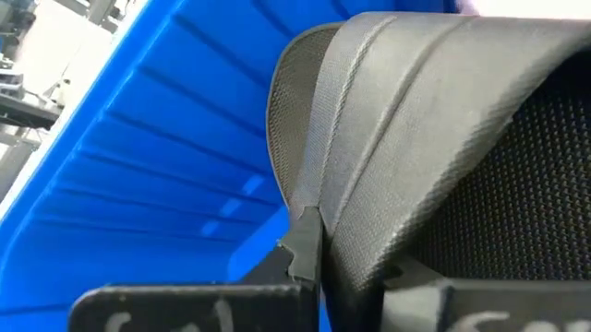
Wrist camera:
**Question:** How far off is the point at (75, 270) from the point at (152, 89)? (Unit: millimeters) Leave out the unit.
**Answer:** 135

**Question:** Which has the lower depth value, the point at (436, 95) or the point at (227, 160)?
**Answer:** point at (436, 95)

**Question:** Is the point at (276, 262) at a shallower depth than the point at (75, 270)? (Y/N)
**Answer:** Y

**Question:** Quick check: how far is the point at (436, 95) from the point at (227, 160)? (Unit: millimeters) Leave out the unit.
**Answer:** 167

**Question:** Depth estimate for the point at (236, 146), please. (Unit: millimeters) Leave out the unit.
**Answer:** 208

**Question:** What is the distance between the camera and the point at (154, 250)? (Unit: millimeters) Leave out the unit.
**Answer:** 236

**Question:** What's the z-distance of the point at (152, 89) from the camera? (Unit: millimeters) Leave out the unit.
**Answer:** 156

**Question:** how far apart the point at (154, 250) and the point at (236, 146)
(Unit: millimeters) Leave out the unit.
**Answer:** 112

